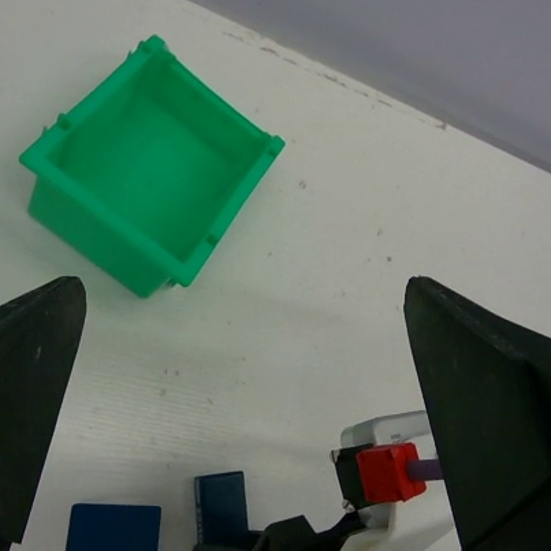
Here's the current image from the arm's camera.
**Is the green bin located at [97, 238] located on the left relative to the gripper in this image? Reply YES or NO.**
YES

**Suppose you drive the end effector forward by 0.08 m. Would you still come up short of the green bin? Reply YES or NO.**
YES

